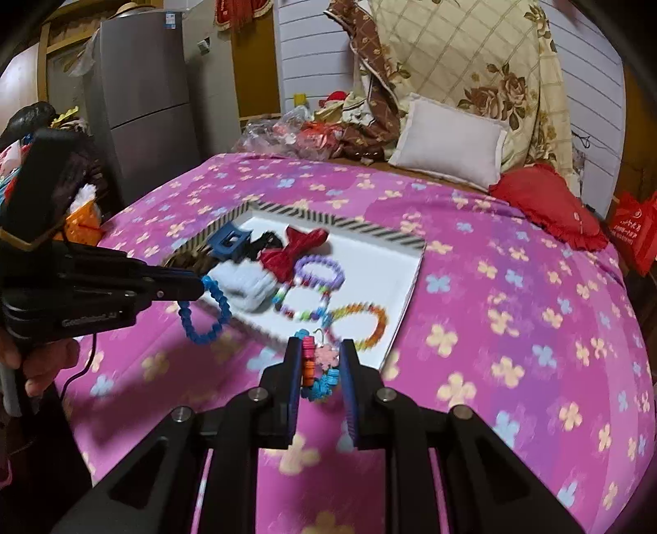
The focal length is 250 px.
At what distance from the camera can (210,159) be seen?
0.806 metres

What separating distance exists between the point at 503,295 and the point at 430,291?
0.119 meters

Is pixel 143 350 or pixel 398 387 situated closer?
pixel 398 387

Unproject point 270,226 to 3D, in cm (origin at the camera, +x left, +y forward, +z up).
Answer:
(8.4, 44.0, 9.7)

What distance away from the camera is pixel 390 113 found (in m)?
0.798

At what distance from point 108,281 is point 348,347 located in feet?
0.435

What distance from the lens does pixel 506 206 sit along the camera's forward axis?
18.11 inches

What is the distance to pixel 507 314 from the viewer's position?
0.262 m

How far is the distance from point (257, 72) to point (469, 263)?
146.0 centimetres

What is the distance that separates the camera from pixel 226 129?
4.713 feet

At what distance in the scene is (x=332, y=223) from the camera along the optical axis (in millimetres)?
393

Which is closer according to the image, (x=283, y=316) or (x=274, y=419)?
(x=274, y=419)

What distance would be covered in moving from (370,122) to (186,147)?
1.108 meters

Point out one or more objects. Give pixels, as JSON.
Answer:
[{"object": "blue bead bracelet", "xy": [205, 312]}, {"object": "purple bracelet", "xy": [320, 268]}, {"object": "orange-rainbow bracelet", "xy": [361, 325]}, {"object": "grey fridge", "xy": [139, 95]}, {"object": "colourful bracelet", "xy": [318, 369]}]

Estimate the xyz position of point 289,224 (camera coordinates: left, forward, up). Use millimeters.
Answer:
(49, 437, 100)

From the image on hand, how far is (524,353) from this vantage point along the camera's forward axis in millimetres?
215

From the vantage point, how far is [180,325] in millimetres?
284

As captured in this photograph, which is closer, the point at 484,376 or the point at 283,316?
the point at 484,376
